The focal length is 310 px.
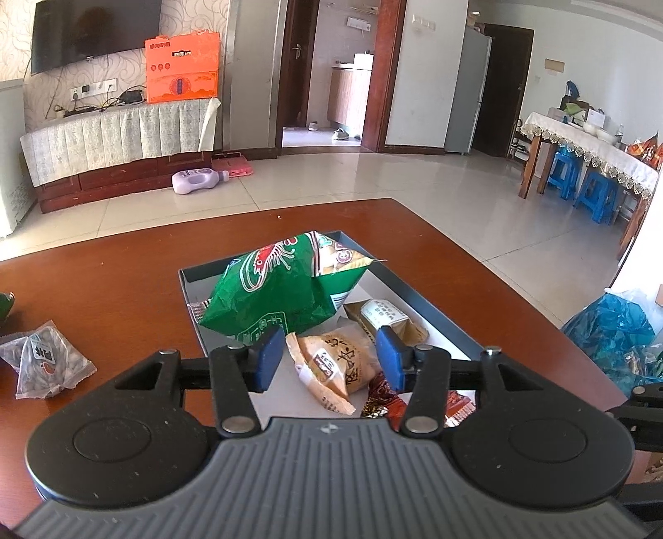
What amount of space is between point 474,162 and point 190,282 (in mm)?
3418

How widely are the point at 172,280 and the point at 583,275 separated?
193.5cm

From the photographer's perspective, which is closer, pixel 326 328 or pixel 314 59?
pixel 326 328

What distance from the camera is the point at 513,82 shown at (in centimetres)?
338.3

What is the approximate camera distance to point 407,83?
2.411 metres

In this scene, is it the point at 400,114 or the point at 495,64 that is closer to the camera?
the point at 400,114

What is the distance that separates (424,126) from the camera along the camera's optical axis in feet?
9.117

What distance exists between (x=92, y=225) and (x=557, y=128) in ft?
10.167

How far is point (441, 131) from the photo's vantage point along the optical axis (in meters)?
2.919

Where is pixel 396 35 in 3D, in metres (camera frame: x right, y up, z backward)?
(0.520, 1.861, -2.070)

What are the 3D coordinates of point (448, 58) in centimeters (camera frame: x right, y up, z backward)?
(111.7, 195.7, -243.1)

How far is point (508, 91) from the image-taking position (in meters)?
3.480

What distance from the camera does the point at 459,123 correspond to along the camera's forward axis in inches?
118.18

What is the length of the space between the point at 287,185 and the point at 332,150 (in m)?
0.980

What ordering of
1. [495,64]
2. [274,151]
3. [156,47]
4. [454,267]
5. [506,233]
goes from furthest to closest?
[495,64], [274,151], [506,233], [156,47], [454,267]

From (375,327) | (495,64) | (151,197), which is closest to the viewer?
(375,327)

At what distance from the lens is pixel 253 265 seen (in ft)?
0.616

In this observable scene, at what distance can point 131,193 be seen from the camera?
4.876 ft

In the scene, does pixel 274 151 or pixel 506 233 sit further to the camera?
pixel 274 151

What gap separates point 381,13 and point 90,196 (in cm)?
265.2

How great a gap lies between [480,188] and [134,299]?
99.99 inches

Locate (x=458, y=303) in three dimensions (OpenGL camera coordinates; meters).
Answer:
(0.133, -0.048, -0.312)

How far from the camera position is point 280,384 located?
20.5cm
